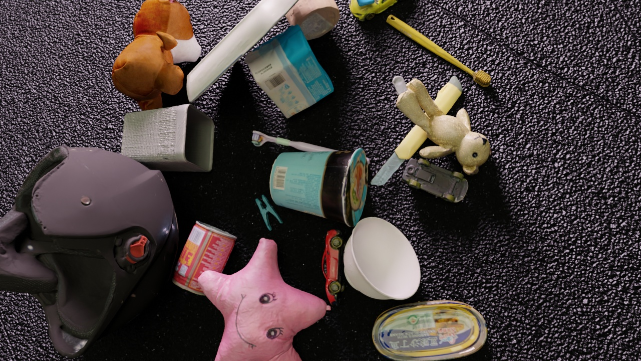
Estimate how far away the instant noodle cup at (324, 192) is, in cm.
65.8
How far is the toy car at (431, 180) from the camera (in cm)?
65.5
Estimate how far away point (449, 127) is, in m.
0.613
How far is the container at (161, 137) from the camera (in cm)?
71.8
